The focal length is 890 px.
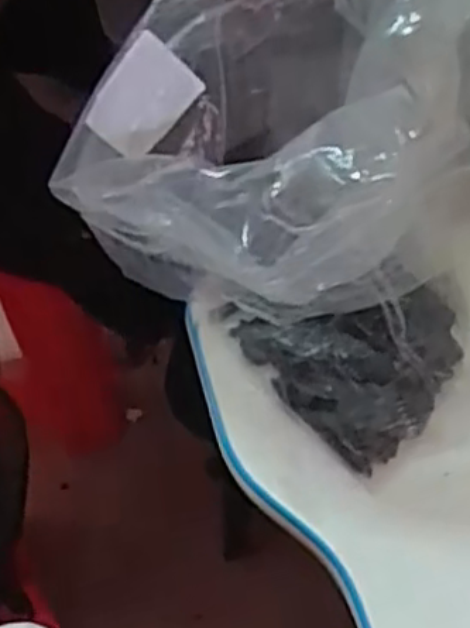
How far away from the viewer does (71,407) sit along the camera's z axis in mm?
1344

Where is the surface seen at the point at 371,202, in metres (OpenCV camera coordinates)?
(0.062, -0.049, 0.402)

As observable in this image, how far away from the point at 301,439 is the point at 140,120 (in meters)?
0.204

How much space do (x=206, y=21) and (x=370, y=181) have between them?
0.185 meters

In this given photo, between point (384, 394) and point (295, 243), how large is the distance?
0.108 m

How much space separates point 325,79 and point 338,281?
19.7 centimetres

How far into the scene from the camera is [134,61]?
505 millimetres

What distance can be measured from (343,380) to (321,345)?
0.89 inches

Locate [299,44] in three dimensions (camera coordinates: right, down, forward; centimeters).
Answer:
(4.0, -16.2, 55.3)

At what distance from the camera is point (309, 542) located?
432mm

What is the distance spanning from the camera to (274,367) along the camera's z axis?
49.5 centimetres

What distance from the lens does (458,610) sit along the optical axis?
0.425 m

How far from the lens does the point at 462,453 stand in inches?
18.87

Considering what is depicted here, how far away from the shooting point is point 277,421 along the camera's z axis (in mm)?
489

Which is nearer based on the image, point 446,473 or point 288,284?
point 288,284

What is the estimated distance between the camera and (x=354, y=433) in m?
0.470

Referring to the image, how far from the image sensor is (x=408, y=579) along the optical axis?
435 millimetres

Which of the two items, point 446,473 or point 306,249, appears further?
point 446,473

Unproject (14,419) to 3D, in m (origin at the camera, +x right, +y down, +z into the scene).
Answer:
(-0.212, 0.103, 0.865)

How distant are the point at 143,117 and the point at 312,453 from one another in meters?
0.214
